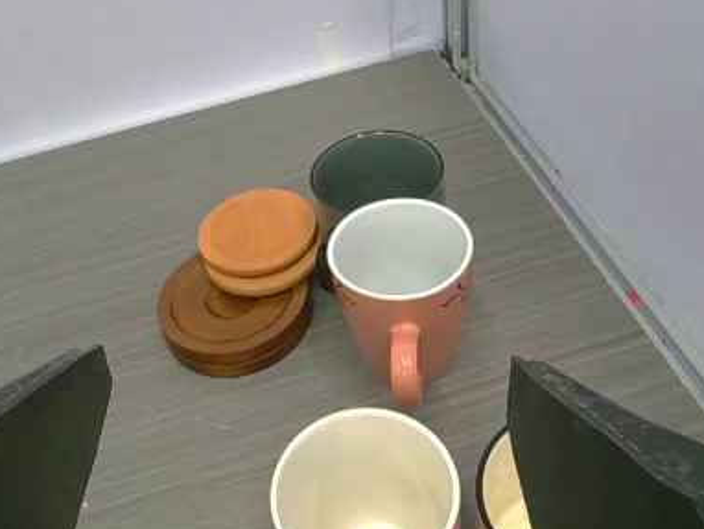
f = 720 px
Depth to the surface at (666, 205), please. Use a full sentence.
The depth of the surface at (666, 205) is 499mm.
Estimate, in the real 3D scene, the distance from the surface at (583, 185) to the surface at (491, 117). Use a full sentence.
Measured in 3D, the distance from the surface at (583, 185) to the surface at (491, 117) is 147mm.
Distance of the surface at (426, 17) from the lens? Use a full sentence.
In this image, the depth of the surface at (426, 17) is roughly 769mm.
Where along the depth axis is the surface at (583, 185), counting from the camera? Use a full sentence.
The distance from the camera to the surface at (583, 185) is 602mm.
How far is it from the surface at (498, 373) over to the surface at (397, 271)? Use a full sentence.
Measured in 3D, the distance from the surface at (498, 373) to the surface at (397, 271) is 95mm.
